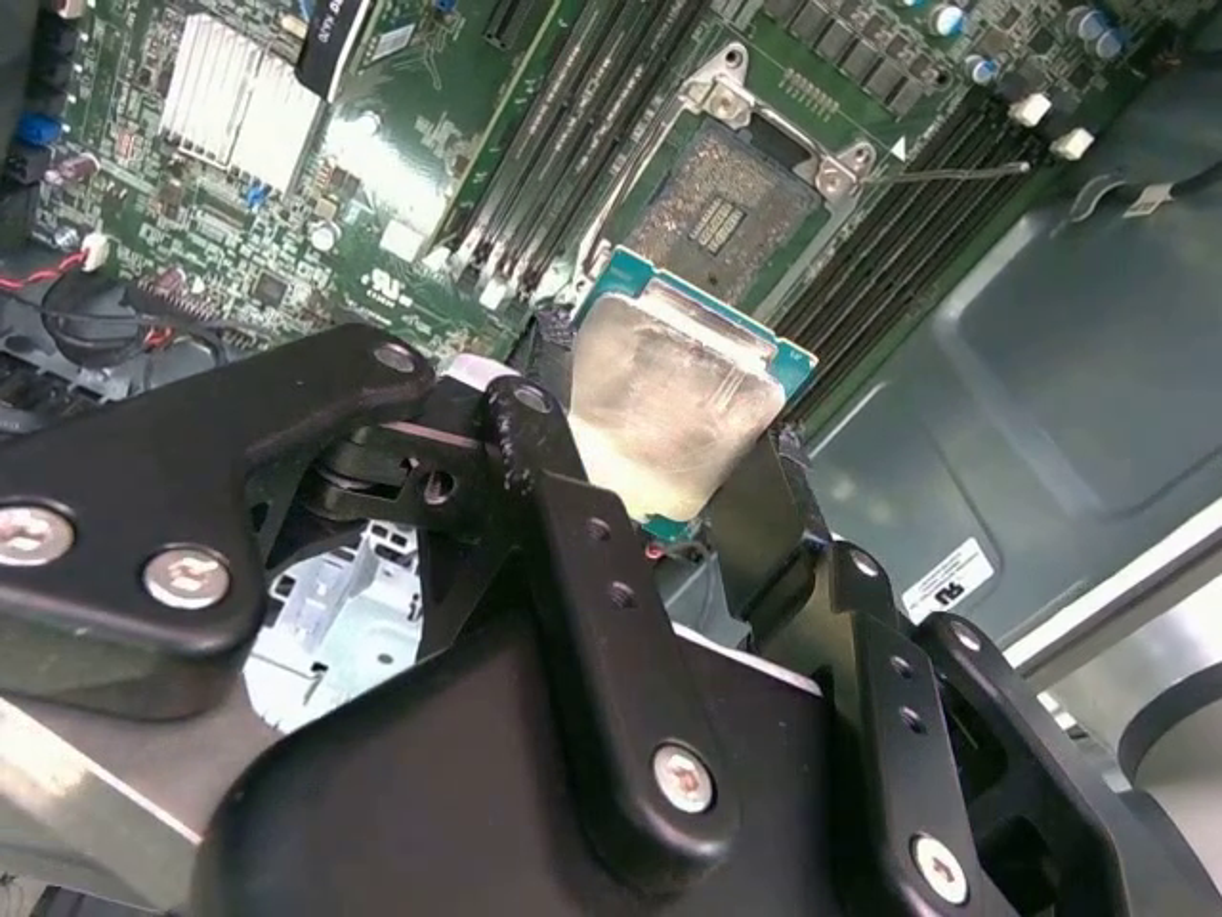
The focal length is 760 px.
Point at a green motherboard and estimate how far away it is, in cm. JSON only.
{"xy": [499, 142], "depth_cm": 24.4}
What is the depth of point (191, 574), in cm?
6.0
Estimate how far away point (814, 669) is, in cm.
10.0
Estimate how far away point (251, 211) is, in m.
0.28
